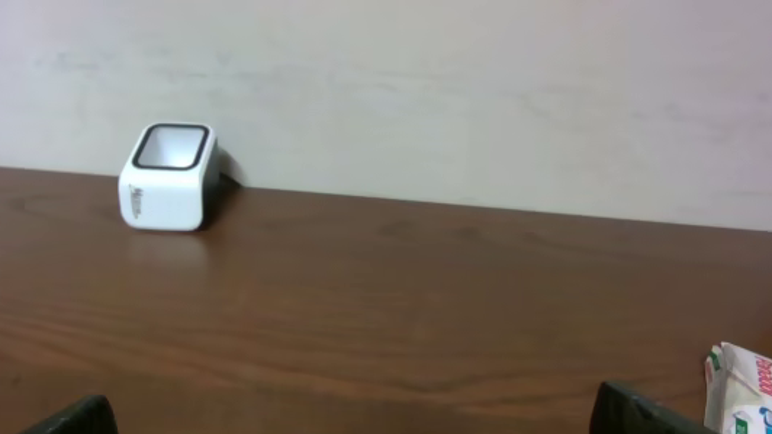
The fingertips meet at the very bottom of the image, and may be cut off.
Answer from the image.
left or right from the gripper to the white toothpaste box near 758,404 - right
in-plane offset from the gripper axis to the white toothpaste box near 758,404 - right: 271 mm / down: 143 mm
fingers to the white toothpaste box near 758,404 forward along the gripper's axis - 170 mm
